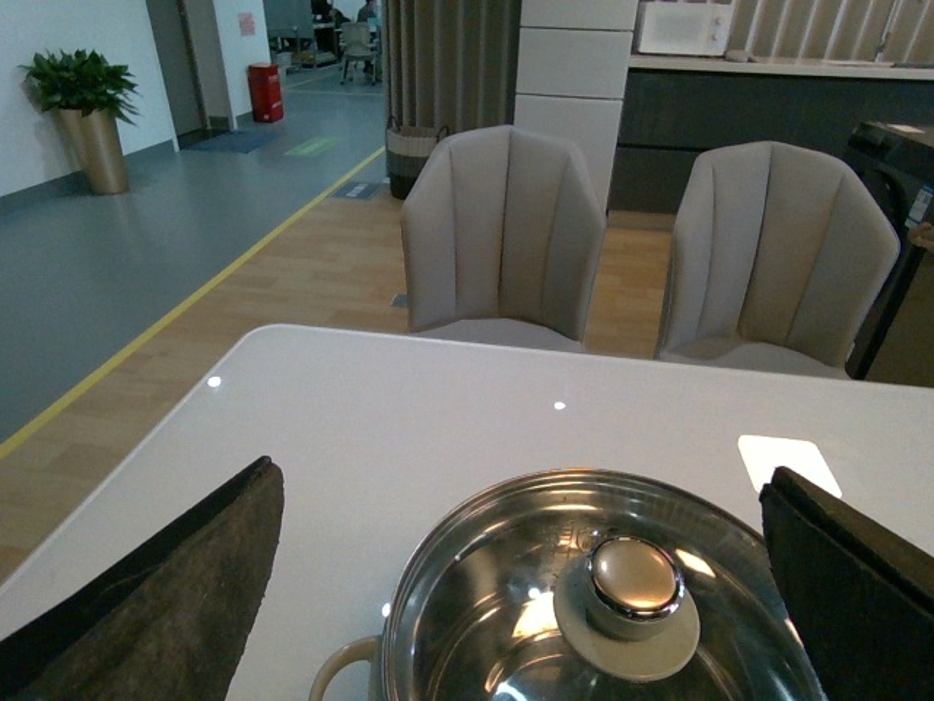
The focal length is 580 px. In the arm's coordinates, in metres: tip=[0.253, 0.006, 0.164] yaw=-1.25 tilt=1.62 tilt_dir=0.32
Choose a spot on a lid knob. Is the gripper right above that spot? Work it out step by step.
Lid knob: at (631, 577)
Going straight down, the gripper lands: below the picture
Error right in the picture ~ 0.071 m
Error up in the picture ~ 0.108 m
Picture right, in the arm's axes = (cos(yaw), sin(yaw)) = (cos(-1.25), sin(-1.25)) = (0.315, -0.949)
Picture up, in the arm's axes = (-sin(yaw), cos(yaw)) = (0.949, 0.315)
Move = error right * picture right + error up * picture up = 0.071 * (0.315, -0.949) + 0.108 * (0.949, 0.315) = (0.125, -0.033) m
Target = tip + move = (0.253, 0.006) + (0.125, -0.033) = (0.378, -0.027) m
Distance to move = sqrt(0.125**2 + (-0.033)**2) = 0.129 m
Lined up (within 0.02 m)? 0.129 >= 0.02, so no
